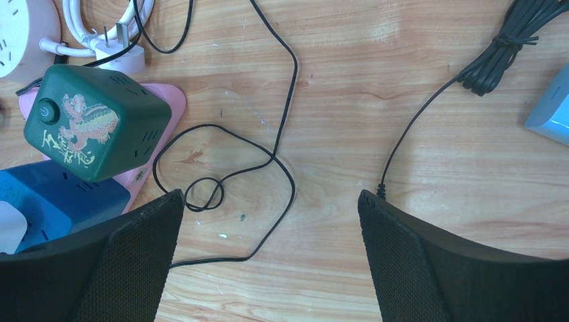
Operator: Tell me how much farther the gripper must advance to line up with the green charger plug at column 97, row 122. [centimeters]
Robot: 4.2
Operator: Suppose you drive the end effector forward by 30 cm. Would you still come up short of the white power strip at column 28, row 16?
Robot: no
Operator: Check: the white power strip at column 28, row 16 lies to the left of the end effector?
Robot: yes
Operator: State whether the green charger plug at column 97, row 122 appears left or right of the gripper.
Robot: left
